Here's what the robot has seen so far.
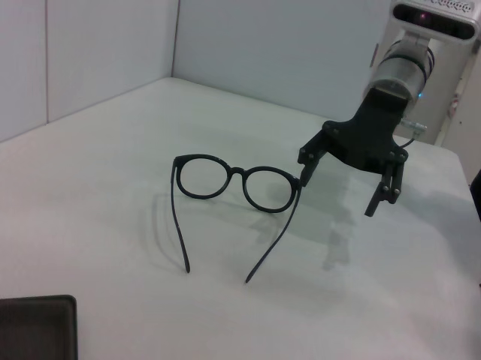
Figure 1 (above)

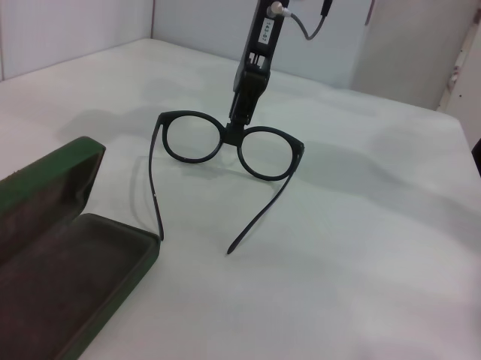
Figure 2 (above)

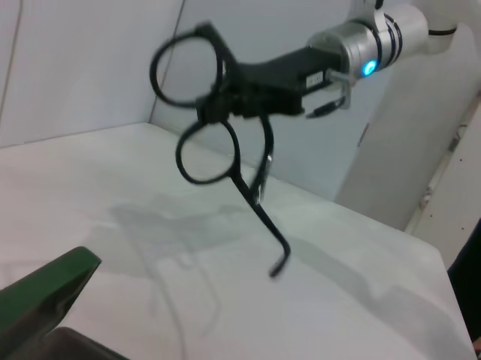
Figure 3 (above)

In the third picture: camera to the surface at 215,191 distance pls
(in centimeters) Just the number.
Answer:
68.6
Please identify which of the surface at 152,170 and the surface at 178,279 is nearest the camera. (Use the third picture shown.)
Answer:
surface at 178,279
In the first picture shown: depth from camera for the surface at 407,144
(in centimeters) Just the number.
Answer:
81.0
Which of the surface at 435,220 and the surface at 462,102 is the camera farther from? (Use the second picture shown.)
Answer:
surface at 462,102
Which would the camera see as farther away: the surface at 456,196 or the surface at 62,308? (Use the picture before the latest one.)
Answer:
surface at 456,196
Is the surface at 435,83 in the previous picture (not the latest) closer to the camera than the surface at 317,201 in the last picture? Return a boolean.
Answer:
False
